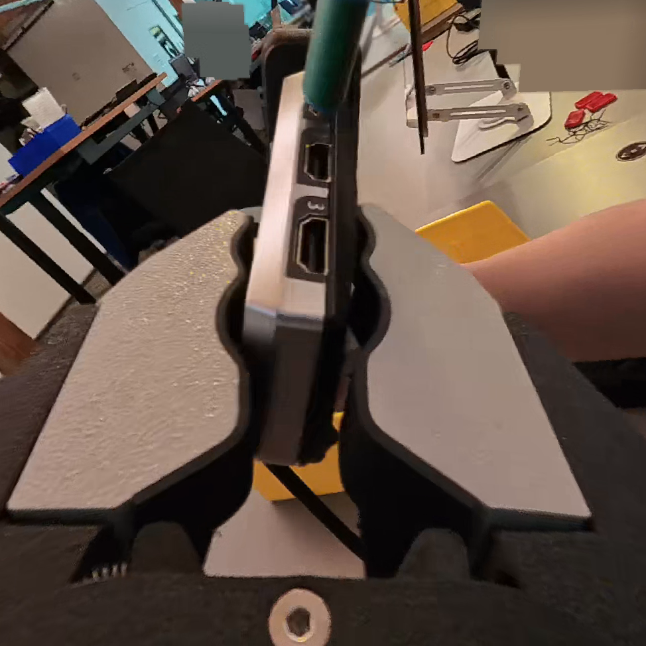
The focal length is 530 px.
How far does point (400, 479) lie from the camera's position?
0.07m

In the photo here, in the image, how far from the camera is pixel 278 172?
0.352 ft

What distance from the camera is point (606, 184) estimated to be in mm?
564

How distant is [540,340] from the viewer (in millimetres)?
90

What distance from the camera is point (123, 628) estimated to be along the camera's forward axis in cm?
5.3

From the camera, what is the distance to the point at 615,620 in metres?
0.06

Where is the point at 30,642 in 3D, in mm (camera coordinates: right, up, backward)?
(-26, -28, -52)

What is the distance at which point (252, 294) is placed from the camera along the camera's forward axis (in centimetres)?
8.8

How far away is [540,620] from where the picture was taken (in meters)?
0.06

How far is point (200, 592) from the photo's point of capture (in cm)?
5.5
